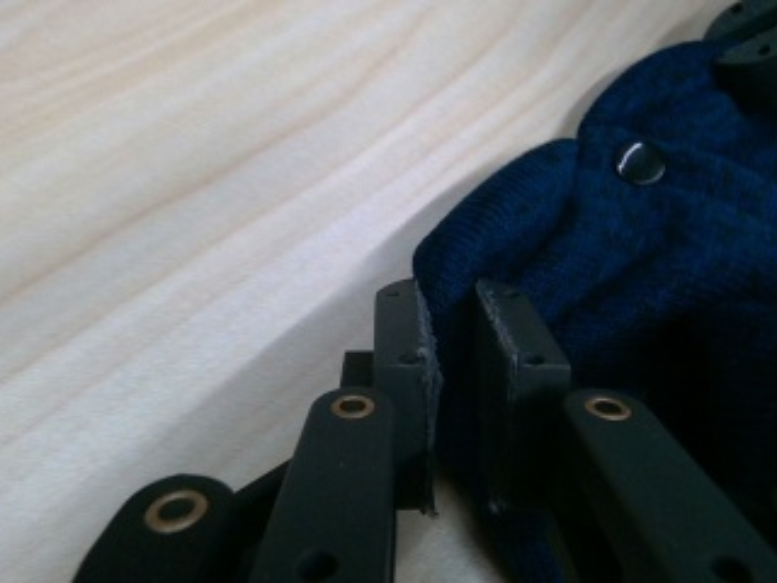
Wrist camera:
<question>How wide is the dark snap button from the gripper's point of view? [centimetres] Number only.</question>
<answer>1.1</answer>
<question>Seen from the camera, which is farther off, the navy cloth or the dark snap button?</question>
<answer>dark snap button</answer>
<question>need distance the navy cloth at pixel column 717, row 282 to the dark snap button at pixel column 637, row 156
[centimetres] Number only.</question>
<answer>3.6</answer>
